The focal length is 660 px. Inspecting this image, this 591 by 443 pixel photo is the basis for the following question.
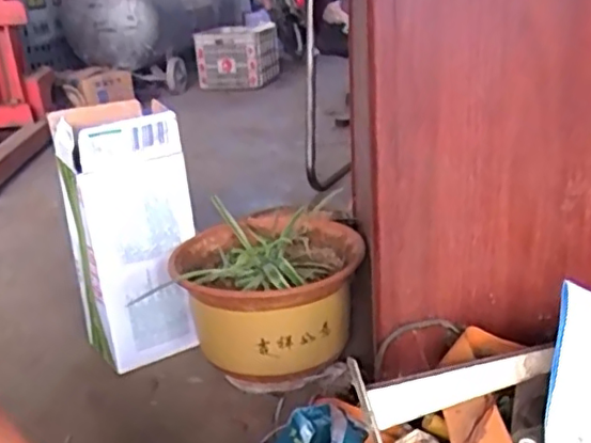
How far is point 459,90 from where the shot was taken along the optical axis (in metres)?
0.605

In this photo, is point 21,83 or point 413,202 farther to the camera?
point 21,83

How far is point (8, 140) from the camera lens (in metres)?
2.426

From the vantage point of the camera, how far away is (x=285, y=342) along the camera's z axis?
89.1cm

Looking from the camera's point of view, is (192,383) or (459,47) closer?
(459,47)

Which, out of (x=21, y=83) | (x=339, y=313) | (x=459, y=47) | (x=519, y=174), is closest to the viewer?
(x=459, y=47)

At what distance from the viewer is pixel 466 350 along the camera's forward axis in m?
0.608

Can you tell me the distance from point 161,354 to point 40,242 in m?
0.894

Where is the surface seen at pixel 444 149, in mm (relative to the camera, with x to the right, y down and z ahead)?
(146, -70, 640)

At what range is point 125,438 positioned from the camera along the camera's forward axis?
923 millimetres

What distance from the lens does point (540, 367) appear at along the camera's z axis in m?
0.523

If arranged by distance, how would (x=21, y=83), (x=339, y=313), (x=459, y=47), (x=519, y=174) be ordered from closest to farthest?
1. (x=459, y=47)
2. (x=519, y=174)
3. (x=339, y=313)
4. (x=21, y=83)

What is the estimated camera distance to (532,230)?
66.2 centimetres

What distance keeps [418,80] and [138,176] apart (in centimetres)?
49.4

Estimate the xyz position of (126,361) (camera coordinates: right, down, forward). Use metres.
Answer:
(-0.259, 0.216, 1.026)

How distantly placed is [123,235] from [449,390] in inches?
23.63

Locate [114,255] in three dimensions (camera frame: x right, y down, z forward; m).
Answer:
(-0.263, 0.050, 0.979)

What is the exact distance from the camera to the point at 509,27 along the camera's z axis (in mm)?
584

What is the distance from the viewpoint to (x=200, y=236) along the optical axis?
1.046 metres

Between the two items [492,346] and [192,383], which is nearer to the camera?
[492,346]

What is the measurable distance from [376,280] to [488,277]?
0.122m

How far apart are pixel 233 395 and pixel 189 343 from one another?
0.163 m

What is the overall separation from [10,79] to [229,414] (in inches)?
75.43
